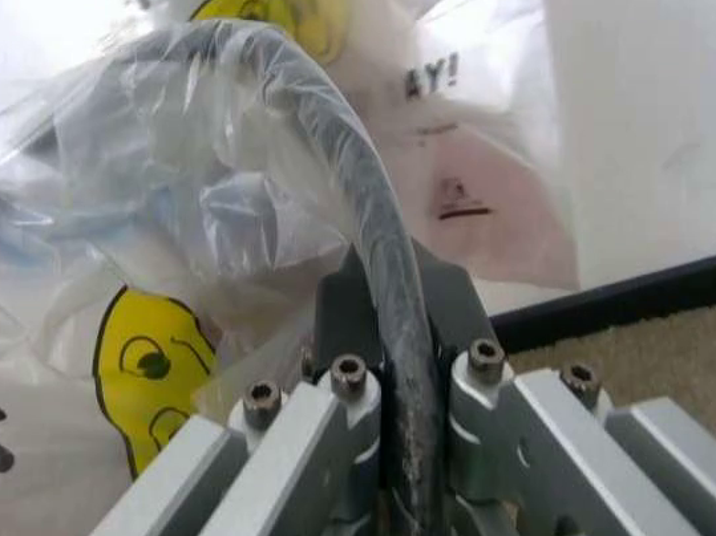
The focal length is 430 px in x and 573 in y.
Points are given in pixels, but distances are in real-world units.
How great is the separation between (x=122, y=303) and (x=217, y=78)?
8.2 cm

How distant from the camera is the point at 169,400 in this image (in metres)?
0.168

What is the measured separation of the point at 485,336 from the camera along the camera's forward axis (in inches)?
3.77

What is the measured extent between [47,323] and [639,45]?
437 mm

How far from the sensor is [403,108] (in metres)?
0.282

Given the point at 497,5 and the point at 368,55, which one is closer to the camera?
the point at 497,5

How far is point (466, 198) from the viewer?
0.290m

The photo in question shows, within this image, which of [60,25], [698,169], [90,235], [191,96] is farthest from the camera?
[698,169]

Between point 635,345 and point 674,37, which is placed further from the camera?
point 635,345

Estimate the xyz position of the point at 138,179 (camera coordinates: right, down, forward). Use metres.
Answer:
(-0.083, -0.025, 0.158)

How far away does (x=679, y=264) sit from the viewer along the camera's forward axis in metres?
0.473

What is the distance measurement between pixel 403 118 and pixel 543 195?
9.6cm

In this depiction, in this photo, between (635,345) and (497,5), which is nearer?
(497,5)

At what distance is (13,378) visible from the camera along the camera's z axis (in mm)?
151

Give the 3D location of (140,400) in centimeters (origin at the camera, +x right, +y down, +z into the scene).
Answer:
(-8.5, 3.9, 16.3)

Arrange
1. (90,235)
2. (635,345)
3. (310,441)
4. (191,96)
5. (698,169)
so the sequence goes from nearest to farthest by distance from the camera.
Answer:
(310,441) < (191,96) < (90,235) < (698,169) < (635,345)

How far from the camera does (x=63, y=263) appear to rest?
16.4 cm

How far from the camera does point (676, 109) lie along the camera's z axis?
0.390m

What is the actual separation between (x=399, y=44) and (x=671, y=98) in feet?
0.906

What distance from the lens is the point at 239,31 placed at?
0.416 ft

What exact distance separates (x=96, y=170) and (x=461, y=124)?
0.197 meters

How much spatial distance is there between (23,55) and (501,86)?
0.407 meters

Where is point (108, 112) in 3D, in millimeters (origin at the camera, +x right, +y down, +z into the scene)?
(-90, -42, 148)
